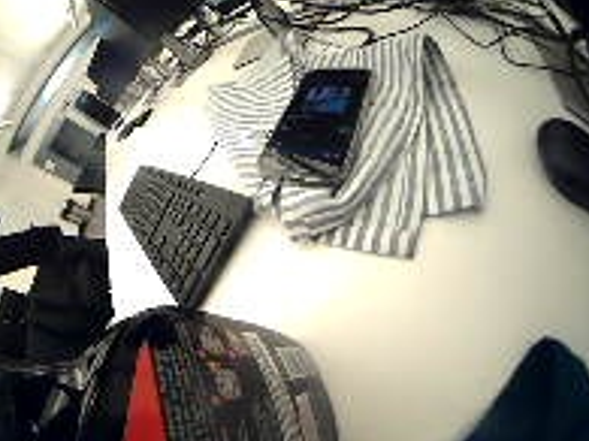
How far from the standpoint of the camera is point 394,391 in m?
0.101

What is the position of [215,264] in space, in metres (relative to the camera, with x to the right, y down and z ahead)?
(-0.069, 0.038, 0.193)

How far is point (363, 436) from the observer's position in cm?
9.2

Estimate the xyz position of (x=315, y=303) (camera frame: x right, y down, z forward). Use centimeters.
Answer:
(1.6, 5.4, 14.7)

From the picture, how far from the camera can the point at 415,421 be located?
88 mm

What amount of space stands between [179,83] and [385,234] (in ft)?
1.945

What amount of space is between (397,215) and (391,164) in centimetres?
4.0

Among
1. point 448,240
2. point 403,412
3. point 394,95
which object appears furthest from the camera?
point 394,95

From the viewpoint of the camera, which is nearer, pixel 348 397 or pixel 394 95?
pixel 348 397

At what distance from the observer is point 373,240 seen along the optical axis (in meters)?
0.148

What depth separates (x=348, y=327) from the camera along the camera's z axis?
130 mm

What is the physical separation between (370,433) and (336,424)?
0.020 m

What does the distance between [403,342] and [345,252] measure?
67 millimetres

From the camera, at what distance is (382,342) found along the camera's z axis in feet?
0.385

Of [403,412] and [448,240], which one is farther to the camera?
[448,240]

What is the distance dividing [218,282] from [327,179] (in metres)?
0.125

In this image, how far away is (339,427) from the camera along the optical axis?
9.9cm

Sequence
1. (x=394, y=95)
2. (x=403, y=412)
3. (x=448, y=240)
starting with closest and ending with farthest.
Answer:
(x=403, y=412) → (x=448, y=240) → (x=394, y=95)

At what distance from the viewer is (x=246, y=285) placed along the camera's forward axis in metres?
0.177

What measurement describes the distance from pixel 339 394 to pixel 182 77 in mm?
667

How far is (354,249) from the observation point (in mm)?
151

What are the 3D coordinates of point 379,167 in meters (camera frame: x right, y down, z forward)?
(0.060, -0.038, 0.162)
